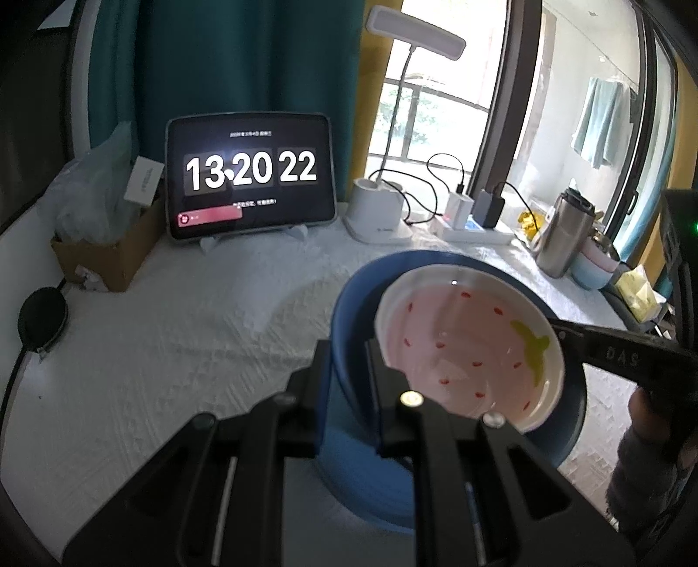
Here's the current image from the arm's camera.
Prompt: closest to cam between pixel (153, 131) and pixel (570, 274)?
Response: pixel (153, 131)

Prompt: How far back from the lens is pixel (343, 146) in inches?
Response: 15.0 inches

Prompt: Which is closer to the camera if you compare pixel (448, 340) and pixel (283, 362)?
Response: pixel (448, 340)

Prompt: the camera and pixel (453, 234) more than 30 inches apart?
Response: no

